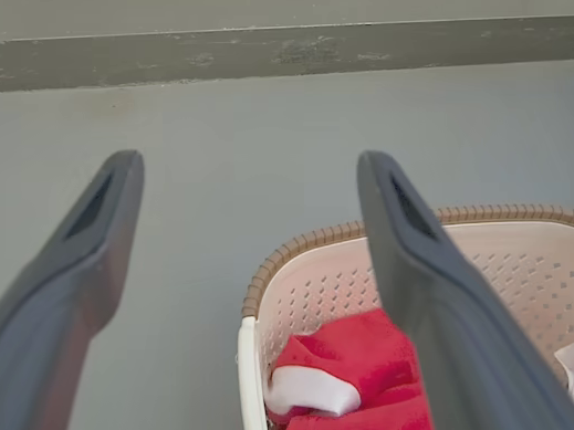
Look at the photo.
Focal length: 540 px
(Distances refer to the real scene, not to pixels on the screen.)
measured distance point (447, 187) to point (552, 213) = 0.18 meters
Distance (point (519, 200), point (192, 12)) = 0.43 meters
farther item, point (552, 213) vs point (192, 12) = Point (192, 12)
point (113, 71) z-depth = 0.64 meters
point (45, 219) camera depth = 0.54 meters
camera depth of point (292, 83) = 0.68 meters
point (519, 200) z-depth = 0.60 meters
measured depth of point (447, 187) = 0.60 meters
